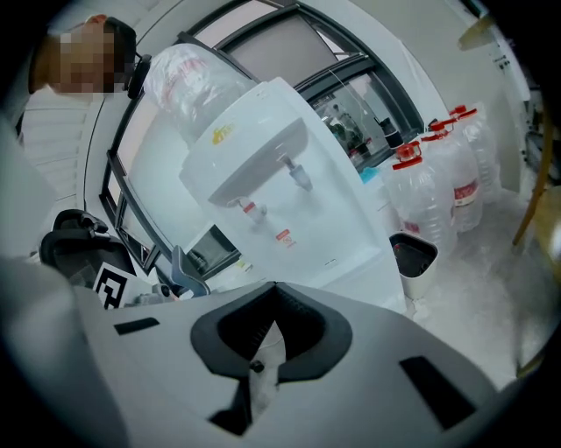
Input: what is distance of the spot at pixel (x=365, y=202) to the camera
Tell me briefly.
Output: It's 23.1 cm away.
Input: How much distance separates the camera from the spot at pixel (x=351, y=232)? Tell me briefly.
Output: Its depth is about 28.0 cm.
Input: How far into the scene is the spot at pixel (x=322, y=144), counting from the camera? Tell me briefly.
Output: 20.9 cm from the camera.
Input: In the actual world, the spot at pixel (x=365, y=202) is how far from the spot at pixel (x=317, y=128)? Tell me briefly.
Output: Just about 16.5 cm.
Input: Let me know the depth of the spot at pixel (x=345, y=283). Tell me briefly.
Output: The camera is 34.3 cm from the spot at pixel (x=345, y=283).
